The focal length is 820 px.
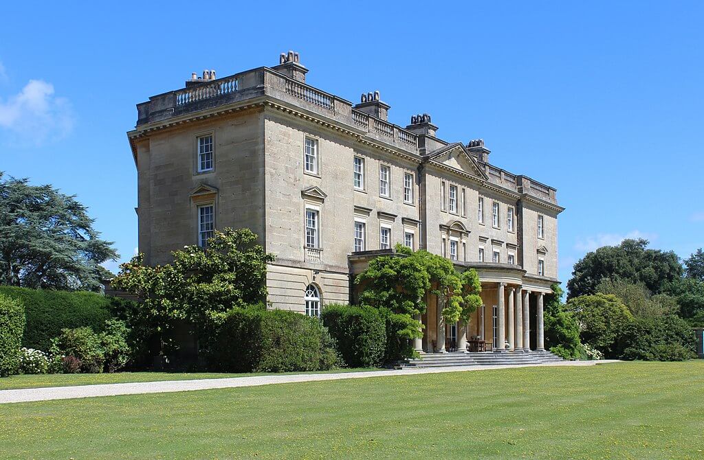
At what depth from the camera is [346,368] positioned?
104 ft

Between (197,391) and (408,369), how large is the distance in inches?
577

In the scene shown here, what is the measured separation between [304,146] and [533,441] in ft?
78.0

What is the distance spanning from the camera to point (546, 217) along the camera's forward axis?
5669 centimetres

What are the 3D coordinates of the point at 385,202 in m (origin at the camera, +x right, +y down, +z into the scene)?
(1.58, -1.32, 38.78)

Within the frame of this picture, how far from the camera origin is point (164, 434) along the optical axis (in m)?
11.7

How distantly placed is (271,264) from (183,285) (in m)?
3.41

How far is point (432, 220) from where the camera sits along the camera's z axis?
4200 centimetres

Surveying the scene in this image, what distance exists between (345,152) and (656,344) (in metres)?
24.5

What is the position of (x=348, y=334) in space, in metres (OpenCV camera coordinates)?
(-0.12, 4.14, 32.22)

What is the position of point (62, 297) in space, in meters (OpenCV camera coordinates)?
(-10.05, 2.35, 28.33)

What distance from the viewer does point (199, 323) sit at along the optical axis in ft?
99.6

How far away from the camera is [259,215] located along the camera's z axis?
31500mm

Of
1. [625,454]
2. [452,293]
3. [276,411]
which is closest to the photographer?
[625,454]

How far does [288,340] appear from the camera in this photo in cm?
2894

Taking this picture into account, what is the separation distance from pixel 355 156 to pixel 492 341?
586 inches

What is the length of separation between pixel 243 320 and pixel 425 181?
15735 mm

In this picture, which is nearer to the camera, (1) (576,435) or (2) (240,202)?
(1) (576,435)

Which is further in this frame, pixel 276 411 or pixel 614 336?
pixel 614 336

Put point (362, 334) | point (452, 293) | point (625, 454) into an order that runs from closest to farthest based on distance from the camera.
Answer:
point (625, 454), point (362, 334), point (452, 293)

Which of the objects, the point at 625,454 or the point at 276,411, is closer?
the point at 625,454

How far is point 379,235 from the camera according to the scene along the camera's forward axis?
125ft

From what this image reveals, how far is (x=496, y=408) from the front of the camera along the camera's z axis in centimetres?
1541
